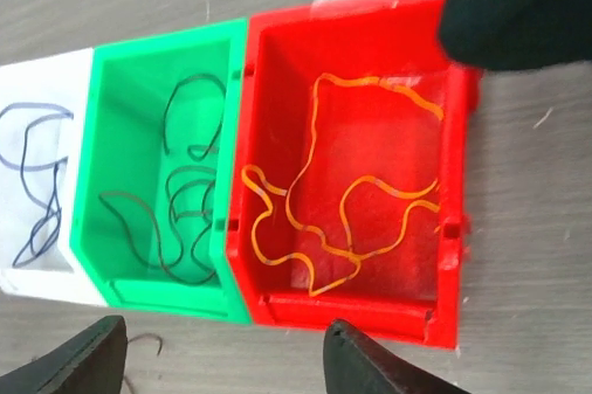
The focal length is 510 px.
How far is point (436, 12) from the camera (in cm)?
25.2
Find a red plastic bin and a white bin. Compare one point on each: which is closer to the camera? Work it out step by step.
Red plastic bin: pixel (391, 132), depth ≈ 32.2 cm
White bin: pixel (49, 80), depth ≈ 38.7 cm
Compare the depths: 32.2 < 38.7
Closer to the camera: red plastic bin
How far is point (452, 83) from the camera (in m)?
0.238
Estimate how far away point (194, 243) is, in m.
0.383
